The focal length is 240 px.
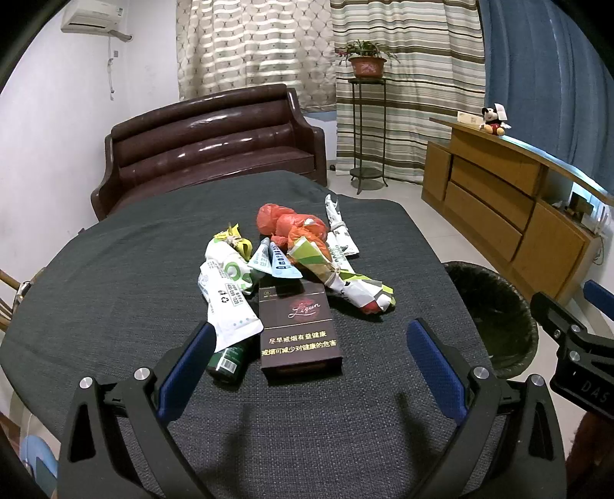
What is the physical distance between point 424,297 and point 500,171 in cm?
104.1

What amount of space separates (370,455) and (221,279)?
0.557 feet

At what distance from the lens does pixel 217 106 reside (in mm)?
1611

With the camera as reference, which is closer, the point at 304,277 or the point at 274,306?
the point at 274,306

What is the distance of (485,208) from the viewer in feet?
3.132

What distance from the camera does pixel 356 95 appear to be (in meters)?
1.571

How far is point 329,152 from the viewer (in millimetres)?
2116

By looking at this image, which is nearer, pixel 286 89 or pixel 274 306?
pixel 274 306

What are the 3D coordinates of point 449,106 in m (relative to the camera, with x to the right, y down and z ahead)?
(1.050, -1.152, 1.277)

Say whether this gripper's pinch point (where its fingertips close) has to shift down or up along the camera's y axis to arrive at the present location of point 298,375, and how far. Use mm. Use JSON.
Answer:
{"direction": "down", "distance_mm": 47}

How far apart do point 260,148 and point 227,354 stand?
6.484 feet

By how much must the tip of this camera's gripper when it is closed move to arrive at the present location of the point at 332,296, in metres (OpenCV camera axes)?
(0.019, -0.001, 0.080)

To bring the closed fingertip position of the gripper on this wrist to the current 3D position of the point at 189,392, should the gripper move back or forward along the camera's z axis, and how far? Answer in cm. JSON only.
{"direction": "back", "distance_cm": 5.8}

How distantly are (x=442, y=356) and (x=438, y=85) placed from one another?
1.999 meters

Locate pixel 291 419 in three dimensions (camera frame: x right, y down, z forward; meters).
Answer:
(-0.013, 0.103, 0.125)

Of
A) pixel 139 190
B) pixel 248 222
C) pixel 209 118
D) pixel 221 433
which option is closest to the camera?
pixel 221 433

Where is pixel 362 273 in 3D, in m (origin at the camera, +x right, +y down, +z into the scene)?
(0.051, 0.015, 0.232)

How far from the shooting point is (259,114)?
1741 millimetres

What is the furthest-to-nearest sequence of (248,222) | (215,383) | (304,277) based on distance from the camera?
(248,222) > (304,277) > (215,383)

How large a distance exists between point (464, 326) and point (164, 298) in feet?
0.969

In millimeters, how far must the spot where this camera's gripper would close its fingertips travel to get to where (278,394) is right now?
62

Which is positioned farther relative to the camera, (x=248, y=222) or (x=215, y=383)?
(x=248, y=222)

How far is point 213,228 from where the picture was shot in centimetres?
32.9

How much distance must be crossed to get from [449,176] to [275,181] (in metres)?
1.224

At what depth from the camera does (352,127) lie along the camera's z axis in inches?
71.84

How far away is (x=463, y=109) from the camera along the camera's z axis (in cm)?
123.7

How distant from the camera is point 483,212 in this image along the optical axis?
97.4 centimetres
